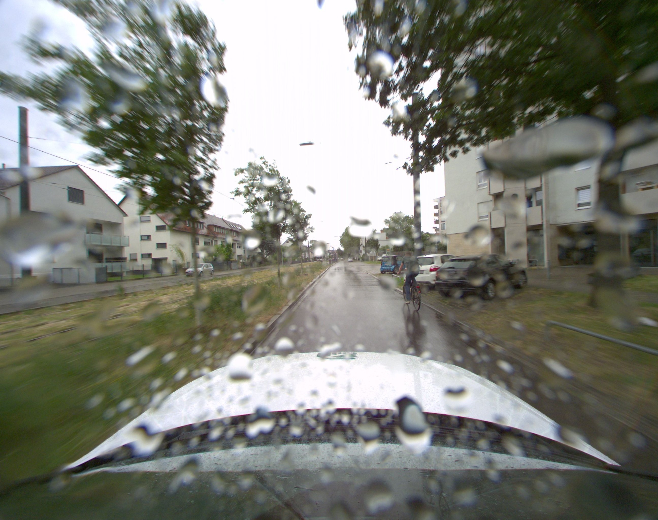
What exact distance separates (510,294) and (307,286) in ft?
26.9

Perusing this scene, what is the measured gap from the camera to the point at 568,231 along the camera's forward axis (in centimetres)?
1905

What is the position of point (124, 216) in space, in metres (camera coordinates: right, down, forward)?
(-24.56, -4.90, 28.90)

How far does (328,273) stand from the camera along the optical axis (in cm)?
2298

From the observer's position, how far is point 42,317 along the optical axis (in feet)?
25.7

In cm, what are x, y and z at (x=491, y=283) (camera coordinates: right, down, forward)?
(506, 79, 791)

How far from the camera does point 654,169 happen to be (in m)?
14.2

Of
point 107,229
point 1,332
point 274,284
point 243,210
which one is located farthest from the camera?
point 107,229

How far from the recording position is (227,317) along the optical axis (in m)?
5.87

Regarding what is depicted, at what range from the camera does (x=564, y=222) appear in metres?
17.5

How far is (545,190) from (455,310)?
16746 millimetres

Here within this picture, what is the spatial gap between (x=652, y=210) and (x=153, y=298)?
26.6m

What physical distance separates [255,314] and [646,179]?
2269cm

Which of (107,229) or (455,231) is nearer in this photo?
(455,231)

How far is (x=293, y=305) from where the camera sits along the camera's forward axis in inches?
314

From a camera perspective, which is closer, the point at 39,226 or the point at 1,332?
the point at 1,332

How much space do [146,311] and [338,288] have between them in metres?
7.46

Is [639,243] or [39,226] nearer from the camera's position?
[639,243]

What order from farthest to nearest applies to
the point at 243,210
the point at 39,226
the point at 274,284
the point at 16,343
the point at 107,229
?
1. the point at 107,229
2. the point at 39,226
3. the point at 274,284
4. the point at 243,210
5. the point at 16,343

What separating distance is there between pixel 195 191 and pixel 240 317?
8.55ft

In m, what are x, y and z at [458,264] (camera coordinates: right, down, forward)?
(4.15, 0.19, 8.20)

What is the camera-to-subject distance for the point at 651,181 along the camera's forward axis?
551 inches

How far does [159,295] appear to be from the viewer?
12.1 meters
